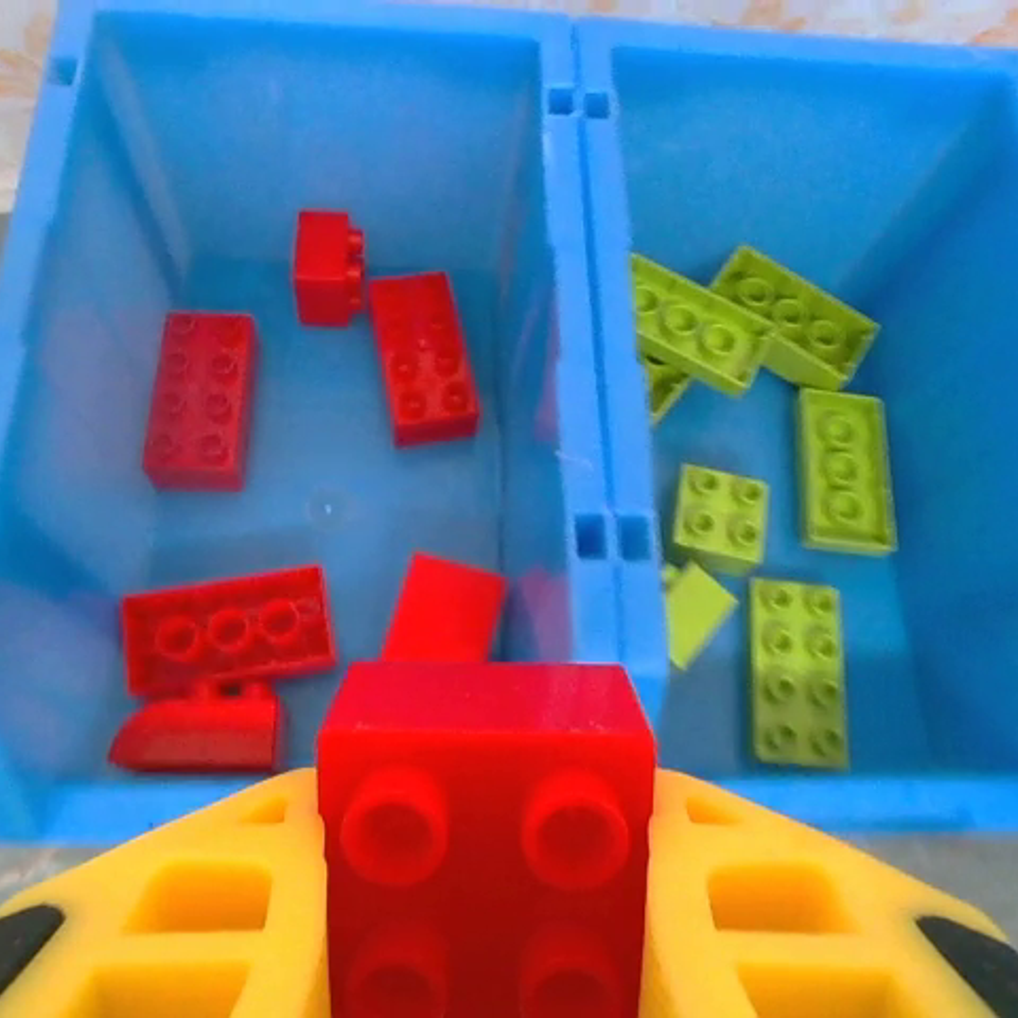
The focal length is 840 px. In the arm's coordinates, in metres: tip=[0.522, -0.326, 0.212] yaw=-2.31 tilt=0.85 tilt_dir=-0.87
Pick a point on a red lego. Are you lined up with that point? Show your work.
Red lego: pixel (484, 838)
Spot straight below the gripper: (483, 819)
Error right in the image ~ -0.004 m
Error up in the image ~ -0.002 m
Image right, in the arm's axes = (cos(yaw), sin(yaw)) = (cos(-2.31), sin(-2.31)) = (-0.674, -0.739)
Image up, in the arm's axes = (-sin(yaw), cos(yaw)) = (0.739, -0.674)
Move = error right * image right + error up * image up = -0.004 * (-0.674, -0.739) + (-0.002) * (0.739, -0.674) = (0.001, 0.004) m
New position = tip + move = (0.522, -0.326) + (0.001, 0.004) = (0.523, -0.322) m
Distance to move = sqrt(0.001**2 + 0.004**2) = 0.004 m
Lined up (within 0.02 m)? 0.004 < 0.02, so yes
